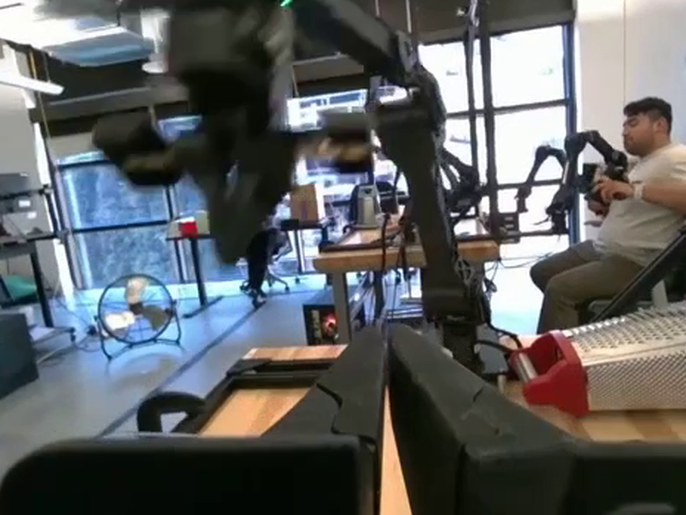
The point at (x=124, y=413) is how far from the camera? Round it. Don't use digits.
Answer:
Two hundred sixty-nine centimetres.
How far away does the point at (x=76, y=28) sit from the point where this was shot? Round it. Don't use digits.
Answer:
Four hundred twenty-six centimetres.
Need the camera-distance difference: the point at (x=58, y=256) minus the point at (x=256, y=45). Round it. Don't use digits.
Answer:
Four hundred forty-one centimetres.
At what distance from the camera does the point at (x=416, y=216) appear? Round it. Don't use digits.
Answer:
Sixty-three centimetres.
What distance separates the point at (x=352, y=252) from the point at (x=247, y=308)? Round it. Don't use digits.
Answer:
Two hundred seventy-five centimetres.
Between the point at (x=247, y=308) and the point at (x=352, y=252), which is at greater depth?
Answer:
The point at (x=247, y=308).
